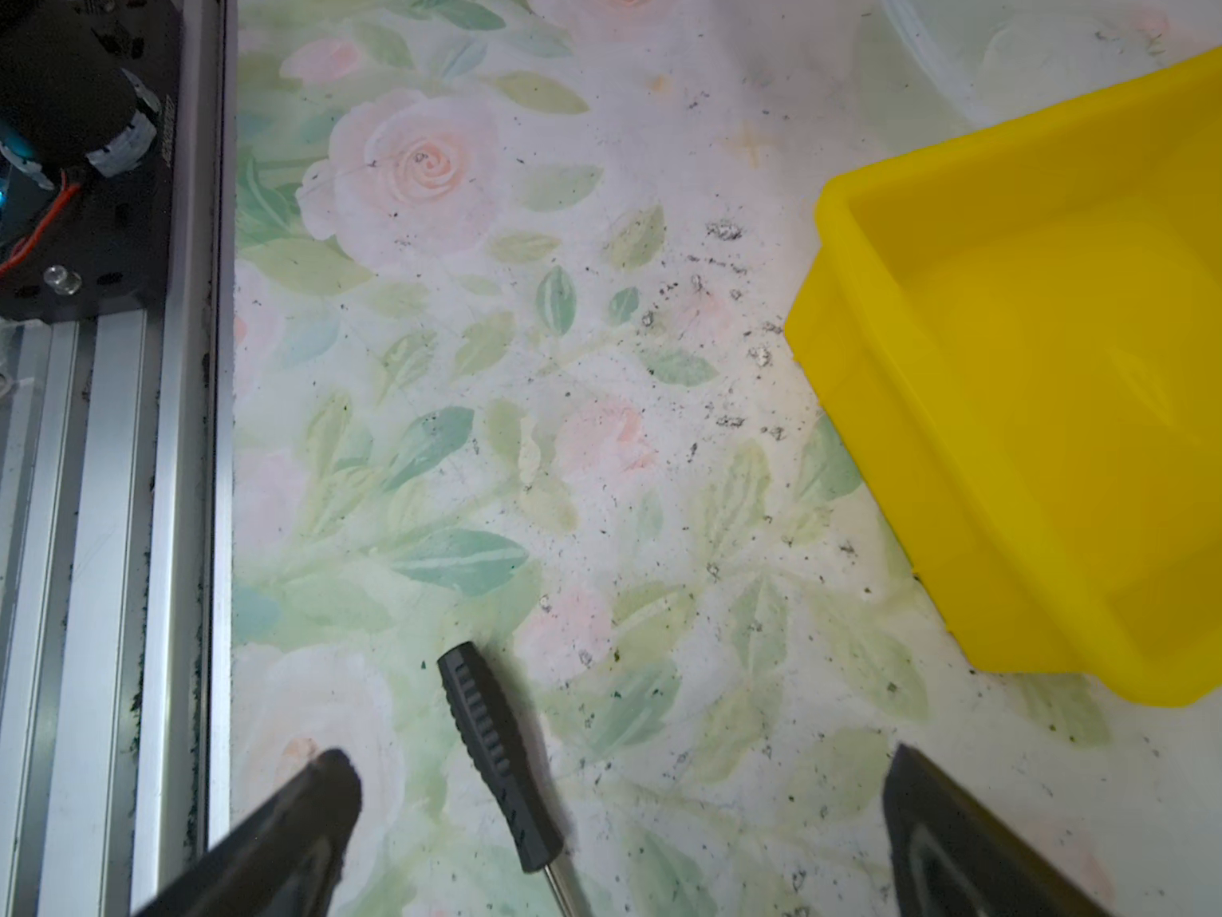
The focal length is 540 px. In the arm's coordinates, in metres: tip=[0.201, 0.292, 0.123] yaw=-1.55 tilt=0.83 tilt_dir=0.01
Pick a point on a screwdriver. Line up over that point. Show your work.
Screwdriver: at (475, 695)
Going straight down, the gripper lands at: (608, 722)
Error right in the image ≈ -0.047 m
Error up in the image ≈ 0.009 m
Image right, in the arm's axes = (cos(yaw), sin(yaw)) = (cos(-1.55), sin(-1.55)) = (0.021, -1.000)
Image up, in the arm's axes = (-sin(yaw), cos(yaw)) = (1.000, 0.021)
Move = error right × image right + error up × image up = -0.047 × (0.021, -1.000) + 0.009 × (1.000, 0.021) = (0.008, 0.047) m
Goal = tip + move = (0.201, 0.292) + (0.008, 0.047) = (0.209, 0.339) m
Distance to move = √(0.008² + 0.047²) = 0.048 m
Lined up before moving (within 0.02 m)? 0.048 ≥ 0.02, so no
